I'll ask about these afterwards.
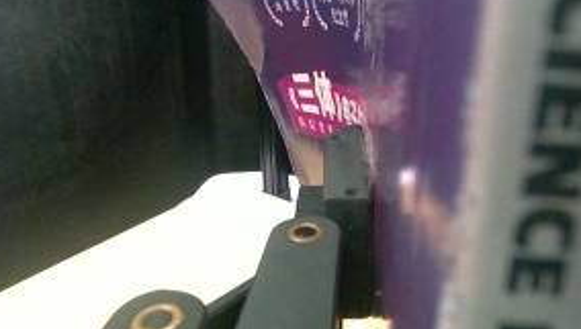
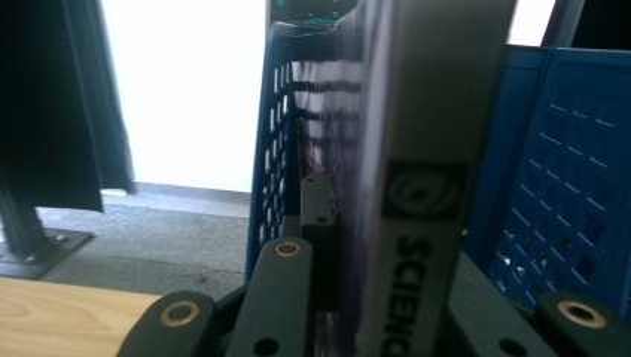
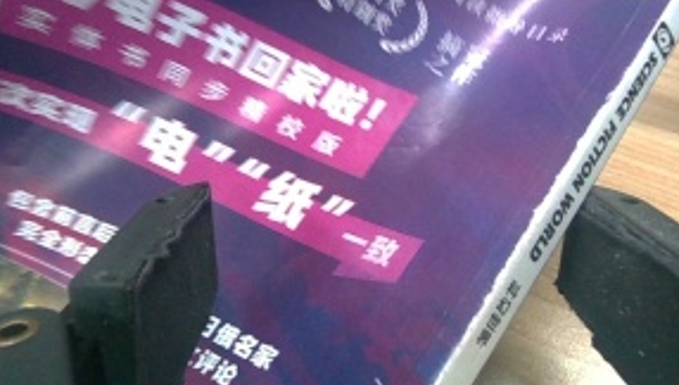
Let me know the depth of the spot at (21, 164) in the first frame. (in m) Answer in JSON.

{"value_m": 1.21}

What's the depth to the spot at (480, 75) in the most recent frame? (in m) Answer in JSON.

{"value_m": 0.11}

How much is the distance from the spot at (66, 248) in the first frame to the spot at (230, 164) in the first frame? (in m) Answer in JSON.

{"value_m": 0.62}

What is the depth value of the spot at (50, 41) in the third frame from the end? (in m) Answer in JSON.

{"value_m": 1.17}

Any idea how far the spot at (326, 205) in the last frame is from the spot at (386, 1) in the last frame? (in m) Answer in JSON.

{"value_m": 0.05}

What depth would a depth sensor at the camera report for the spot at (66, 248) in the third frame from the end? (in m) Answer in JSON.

{"value_m": 1.37}

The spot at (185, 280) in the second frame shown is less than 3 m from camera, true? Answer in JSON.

{"value": true}

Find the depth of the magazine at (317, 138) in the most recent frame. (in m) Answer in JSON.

{"value_m": 0.12}

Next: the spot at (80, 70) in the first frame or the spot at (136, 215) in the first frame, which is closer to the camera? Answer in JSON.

{"value": "spot at (80, 70) in the first frame"}

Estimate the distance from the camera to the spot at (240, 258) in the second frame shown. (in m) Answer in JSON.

{"value_m": 1.39}

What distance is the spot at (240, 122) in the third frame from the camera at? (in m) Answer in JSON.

{"value_m": 0.12}

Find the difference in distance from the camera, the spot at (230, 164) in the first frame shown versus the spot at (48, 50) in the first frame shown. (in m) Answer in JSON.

{"value_m": 0.59}

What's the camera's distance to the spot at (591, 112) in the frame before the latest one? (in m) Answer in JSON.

{"value_m": 0.19}

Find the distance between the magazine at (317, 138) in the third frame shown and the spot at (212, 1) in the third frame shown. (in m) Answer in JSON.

{"value_m": 0.04}

